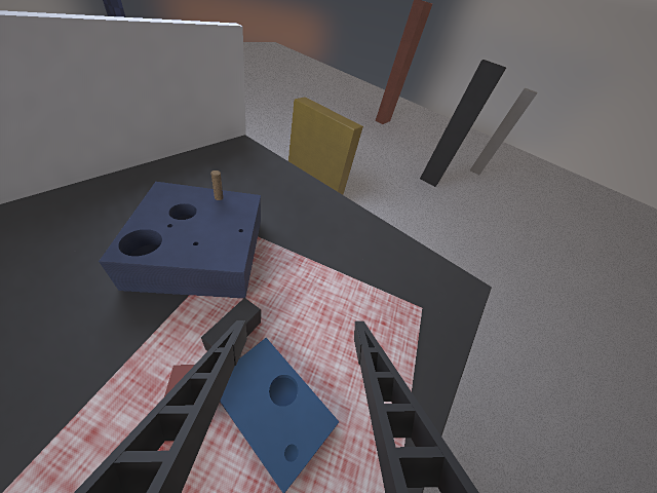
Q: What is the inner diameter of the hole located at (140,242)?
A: 5 centimeters.
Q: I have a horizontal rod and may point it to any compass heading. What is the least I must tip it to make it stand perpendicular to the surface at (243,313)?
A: 90 deg.
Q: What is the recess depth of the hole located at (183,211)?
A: 2 centimeters.
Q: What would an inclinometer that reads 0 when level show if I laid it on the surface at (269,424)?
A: 0 deg.
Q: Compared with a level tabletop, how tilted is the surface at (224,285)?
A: 90 deg.
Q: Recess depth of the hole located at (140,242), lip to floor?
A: 3 centimeters.
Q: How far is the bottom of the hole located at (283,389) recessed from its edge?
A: 1 centimeter.
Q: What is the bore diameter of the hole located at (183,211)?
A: 4 centimeters.
